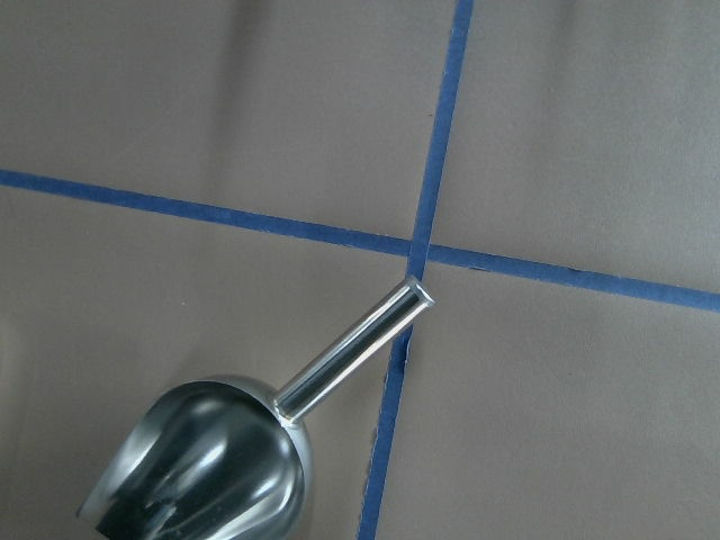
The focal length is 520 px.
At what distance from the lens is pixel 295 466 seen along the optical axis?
0.266 meters

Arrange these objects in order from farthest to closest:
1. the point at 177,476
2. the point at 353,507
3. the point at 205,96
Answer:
the point at 205,96
the point at 353,507
the point at 177,476

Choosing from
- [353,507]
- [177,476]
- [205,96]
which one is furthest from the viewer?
[205,96]

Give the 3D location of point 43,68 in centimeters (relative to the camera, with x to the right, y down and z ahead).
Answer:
(-20.3, -12.8, 33.1)

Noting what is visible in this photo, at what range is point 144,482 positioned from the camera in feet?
0.911

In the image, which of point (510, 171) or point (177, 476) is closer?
point (177, 476)

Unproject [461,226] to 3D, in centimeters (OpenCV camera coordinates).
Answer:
(5.8, -2.4, 30.3)

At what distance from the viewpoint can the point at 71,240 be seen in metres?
0.323

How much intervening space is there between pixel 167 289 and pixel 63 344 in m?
0.074

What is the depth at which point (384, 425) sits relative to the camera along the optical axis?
11.84 inches

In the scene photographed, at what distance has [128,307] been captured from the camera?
318 millimetres

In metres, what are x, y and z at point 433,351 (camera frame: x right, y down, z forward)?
(0.042, 0.048, 0.301)

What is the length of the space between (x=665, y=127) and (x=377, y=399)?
0.227 metres

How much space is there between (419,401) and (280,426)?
0.083m

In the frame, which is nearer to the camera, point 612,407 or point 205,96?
point 612,407

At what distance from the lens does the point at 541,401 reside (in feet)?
0.966

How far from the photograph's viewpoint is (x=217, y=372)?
12.27 inches

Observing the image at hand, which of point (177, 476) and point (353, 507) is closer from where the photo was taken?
point (177, 476)

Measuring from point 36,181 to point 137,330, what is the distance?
0.116 m

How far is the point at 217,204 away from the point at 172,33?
0.112m

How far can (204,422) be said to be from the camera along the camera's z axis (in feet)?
0.892

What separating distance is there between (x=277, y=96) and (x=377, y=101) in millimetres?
61

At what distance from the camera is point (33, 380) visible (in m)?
0.321
